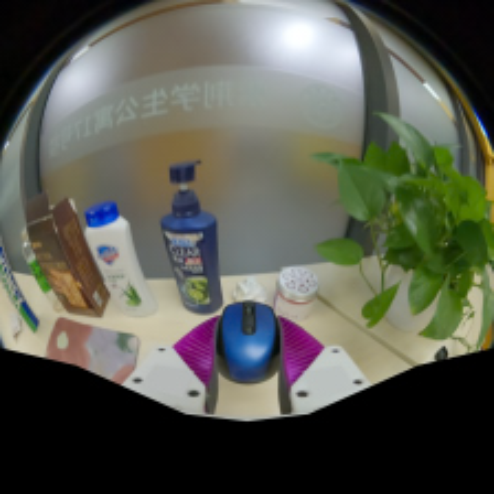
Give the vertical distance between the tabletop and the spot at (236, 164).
20.7 centimetres
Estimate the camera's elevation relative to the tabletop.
27.2 centimetres
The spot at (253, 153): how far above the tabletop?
23.2 centimetres
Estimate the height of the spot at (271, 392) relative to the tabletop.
0.0 centimetres
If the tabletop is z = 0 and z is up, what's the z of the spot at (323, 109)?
35.5 centimetres
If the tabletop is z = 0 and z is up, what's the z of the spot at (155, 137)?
27.9 centimetres
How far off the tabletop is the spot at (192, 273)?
9.7 centimetres
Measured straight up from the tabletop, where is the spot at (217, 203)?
12.1 centimetres
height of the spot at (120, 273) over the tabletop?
10.3 centimetres
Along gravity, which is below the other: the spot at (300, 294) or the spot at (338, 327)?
the spot at (338, 327)
